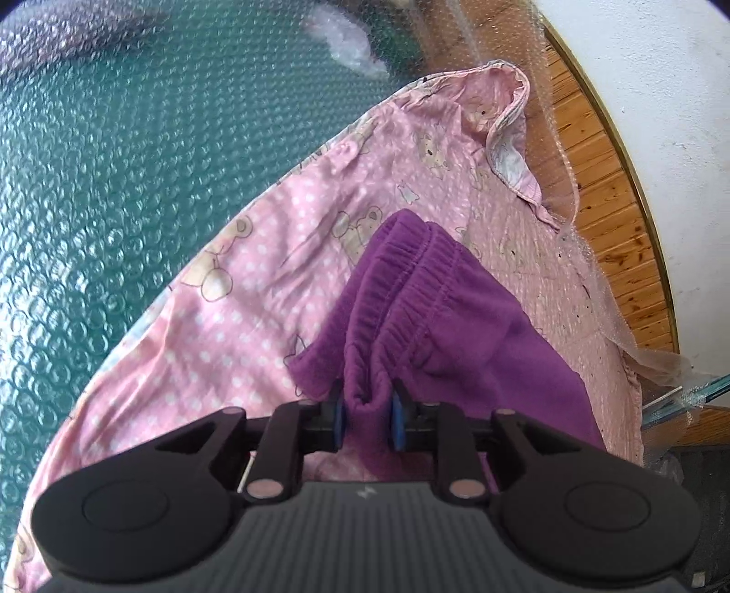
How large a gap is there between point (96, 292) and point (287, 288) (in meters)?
0.096

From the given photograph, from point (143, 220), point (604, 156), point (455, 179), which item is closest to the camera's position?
point (143, 220)

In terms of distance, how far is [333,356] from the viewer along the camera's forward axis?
0.527ft

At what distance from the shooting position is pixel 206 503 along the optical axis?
0.168 ft

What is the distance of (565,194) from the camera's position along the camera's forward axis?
49.4cm

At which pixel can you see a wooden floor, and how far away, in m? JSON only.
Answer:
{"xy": [606, 183], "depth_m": 0.504}

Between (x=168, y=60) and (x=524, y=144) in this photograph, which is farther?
(x=524, y=144)

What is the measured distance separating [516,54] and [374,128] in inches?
12.52

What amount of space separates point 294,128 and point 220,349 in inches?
6.90

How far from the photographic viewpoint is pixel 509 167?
1.590ft

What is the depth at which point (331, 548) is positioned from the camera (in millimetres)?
45

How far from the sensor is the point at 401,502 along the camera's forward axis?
2.21 inches

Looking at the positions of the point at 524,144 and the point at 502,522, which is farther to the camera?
the point at 524,144

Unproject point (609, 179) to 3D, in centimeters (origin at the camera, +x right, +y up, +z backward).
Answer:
(46.0, 24.8, -49.6)

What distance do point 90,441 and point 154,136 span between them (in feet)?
0.530

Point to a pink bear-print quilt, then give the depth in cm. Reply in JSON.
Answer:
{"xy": [255, 255], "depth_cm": 16.3}

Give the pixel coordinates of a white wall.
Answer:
[661,91]

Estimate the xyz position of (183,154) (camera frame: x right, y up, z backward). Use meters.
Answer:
(-0.105, 0.088, -0.159)

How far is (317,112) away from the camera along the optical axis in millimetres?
247

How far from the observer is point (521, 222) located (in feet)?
1.568
